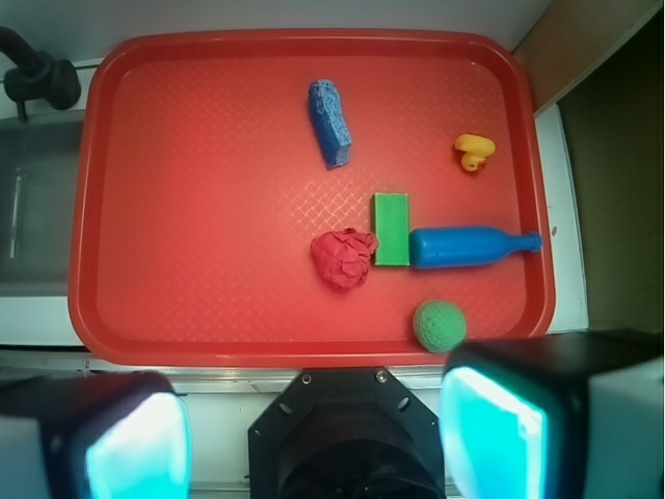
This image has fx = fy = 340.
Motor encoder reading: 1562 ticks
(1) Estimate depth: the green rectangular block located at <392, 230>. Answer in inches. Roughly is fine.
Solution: 12 inches.
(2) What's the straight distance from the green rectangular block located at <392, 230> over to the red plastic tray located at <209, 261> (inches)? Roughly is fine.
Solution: 6 inches.
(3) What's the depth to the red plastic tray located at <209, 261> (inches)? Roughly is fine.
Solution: 12 inches.
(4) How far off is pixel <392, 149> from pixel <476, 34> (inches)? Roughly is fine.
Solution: 6 inches.
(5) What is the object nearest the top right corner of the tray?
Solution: It is a small yellow toy duck.
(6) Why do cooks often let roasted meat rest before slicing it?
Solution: Resting helps the meat keep more of its juices when it is cut.
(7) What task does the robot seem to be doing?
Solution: Picking up or sorting small objects
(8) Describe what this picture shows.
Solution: A robot gripper is above a red tray holding a few small items, including a blue bottle, a green block, a yellow rubber duck, a green ball, a crumpled red item and a blue block-like piece.
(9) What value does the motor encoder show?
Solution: The motor encoder shows 1562 ticks.
